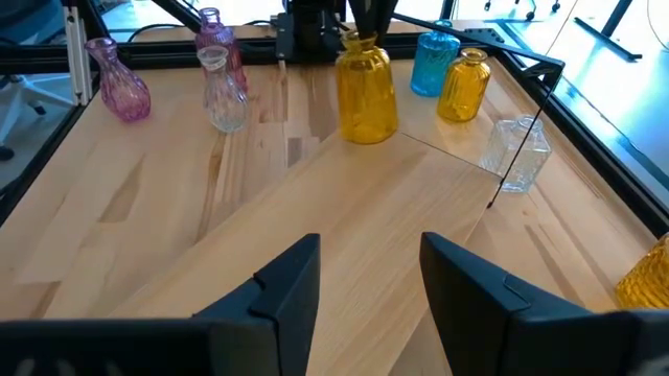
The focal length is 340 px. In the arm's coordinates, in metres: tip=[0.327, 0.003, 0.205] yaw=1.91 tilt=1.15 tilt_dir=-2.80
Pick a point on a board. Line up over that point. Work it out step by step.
Board: pixel (360, 282)
Where the gripper would land: below the image
Error right in the image ≈ 0.006 m
Error up in the image ≈ 0.085 m
Image right, in the arm's axes = (cos(yaw), sin(yaw)) = (cos(1.91), sin(1.91)) = (-0.333, 0.943)
Image up, in the arm's axes = (-sin(yaw), cos(yaw)) = (-0.943, -0.333)
Move = error right × image right + error up × image up = 0.006 × (-0.333, 0.943) + 0.085 × (-0.943, -0.333) = (-0.082, -0.023) m
Target = tip + move = (0.327, 0.003) + (-0.082, -0.023) = (0.245, -0.020) m
Distance to move = √((-0.082)² + (-0.023)²) = 0.085 m
Lined up to begin with (within 0.02 m)? 0.085 ≥ 0.02, so no
